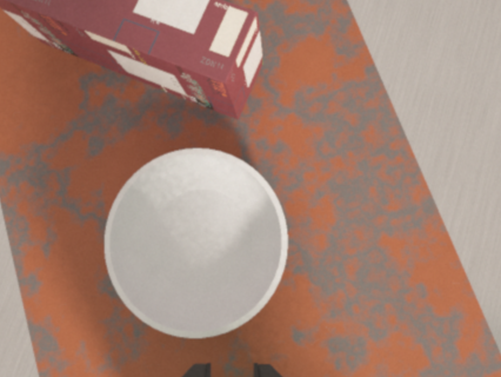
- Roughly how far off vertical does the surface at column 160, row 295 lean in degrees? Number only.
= 51
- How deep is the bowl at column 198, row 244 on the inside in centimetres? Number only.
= 3.2
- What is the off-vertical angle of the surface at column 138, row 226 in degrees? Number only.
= 52
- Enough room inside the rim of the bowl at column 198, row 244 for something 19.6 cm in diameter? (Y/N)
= N.
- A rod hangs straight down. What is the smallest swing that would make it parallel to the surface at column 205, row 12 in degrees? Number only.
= 90
